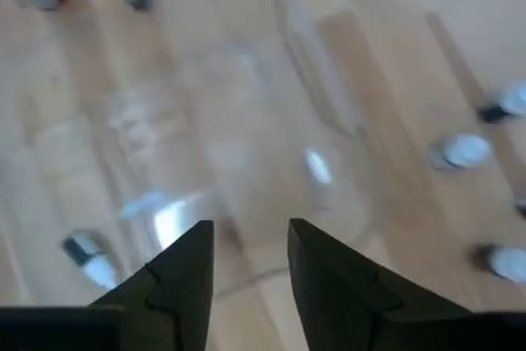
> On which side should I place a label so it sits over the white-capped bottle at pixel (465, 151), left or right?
right
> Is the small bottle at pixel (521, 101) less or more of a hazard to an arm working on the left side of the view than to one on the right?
less
